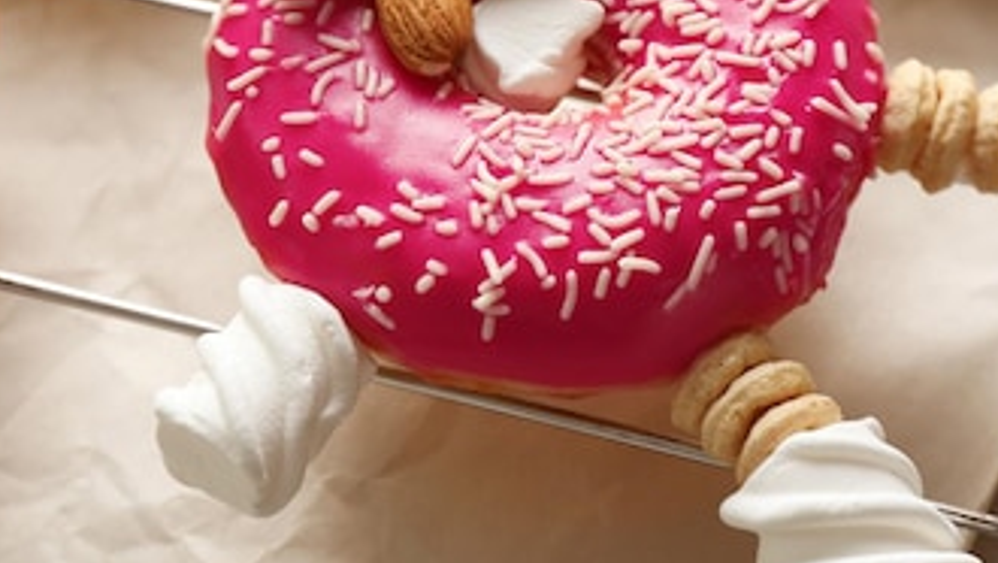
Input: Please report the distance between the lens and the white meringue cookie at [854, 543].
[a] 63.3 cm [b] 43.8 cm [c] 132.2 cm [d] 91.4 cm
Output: b
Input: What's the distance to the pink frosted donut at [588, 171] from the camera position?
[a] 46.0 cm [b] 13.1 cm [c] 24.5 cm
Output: a
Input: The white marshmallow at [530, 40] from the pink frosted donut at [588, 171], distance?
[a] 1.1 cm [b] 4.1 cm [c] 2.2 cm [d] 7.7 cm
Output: c
